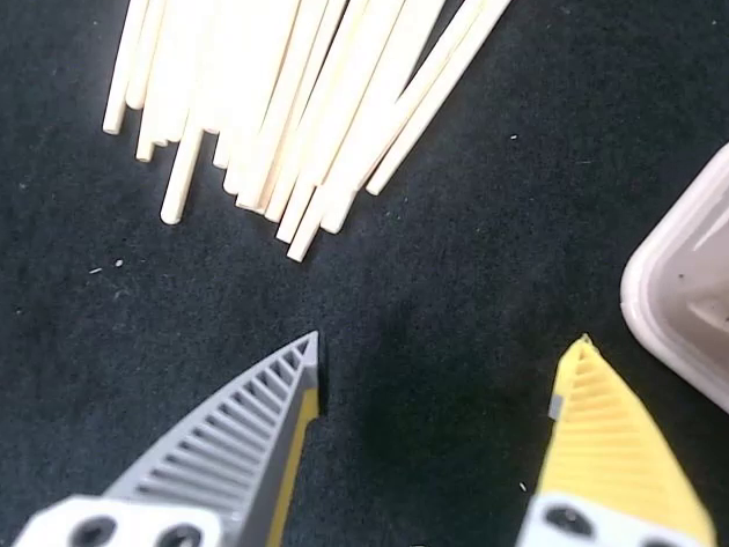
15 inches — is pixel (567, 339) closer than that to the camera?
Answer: Yes
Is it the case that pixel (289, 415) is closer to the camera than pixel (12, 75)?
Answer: Yes
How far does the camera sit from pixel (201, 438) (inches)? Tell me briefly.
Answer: Estimated at 4.1 inches.
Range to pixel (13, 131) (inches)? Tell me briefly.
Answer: Approximately 8.4 inches.
